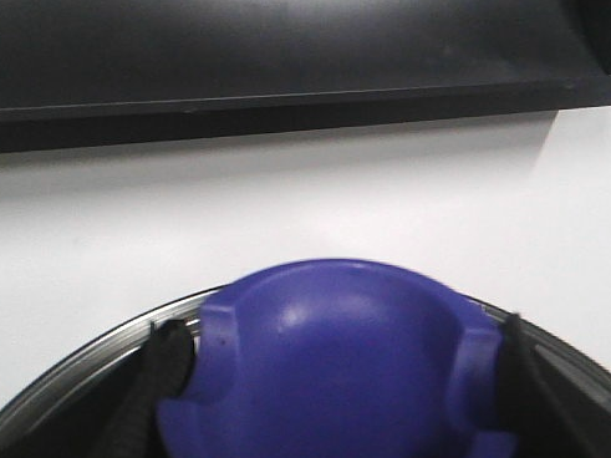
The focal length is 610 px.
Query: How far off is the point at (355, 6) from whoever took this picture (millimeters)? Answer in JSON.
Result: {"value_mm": 359}
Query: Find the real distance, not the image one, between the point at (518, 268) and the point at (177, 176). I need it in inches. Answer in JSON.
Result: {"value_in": 12.2}
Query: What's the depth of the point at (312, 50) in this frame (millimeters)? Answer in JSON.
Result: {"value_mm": 345}
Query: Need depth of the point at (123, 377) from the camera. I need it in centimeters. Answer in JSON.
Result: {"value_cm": 8.4}
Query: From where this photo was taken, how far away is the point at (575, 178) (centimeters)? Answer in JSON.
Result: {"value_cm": 51.8}
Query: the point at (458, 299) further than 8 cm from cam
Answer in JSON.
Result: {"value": true}
